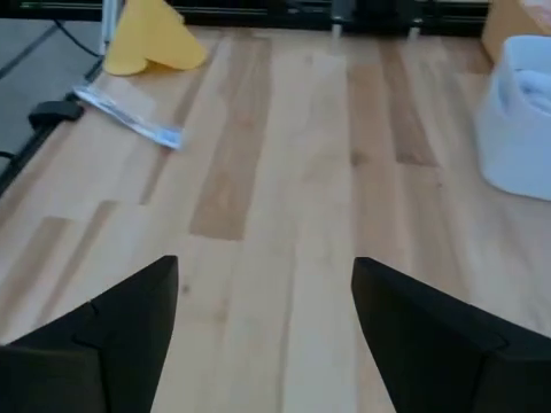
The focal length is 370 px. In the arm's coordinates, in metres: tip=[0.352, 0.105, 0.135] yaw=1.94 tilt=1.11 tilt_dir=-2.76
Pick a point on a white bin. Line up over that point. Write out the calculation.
White bin: pixel (535, 165)
Going straight down, the gripper lands: below the image
Error right in the image ≈ 0.232 m
Error up in the image ≈ 0.170 m
Image right, in the arm's axes = (cos(yaw), sin(yaw)) = (cos(1.94), sin(1.94)) = (-0.361, 0.933)
Image up, in the arm's axes = (-sin(yaw), cos(yaw)) = (-0.933, -0.361)
Move = error right × image right + error up × image up = 0.232 × (-0.361, 0.933) + 0.170 × (-0.933, -0.361) = (-0.242, 0.155) m
New position = tip + move = (0.352, 0.105) + (-0.242, 0.155) = (0.110, 0.260) m
Length of the move = √((-0.242)² + 0.155²) = 0.287 m
Lined up to begin with (within 0.02 m)? 0.287 ≥ 0.02, so no
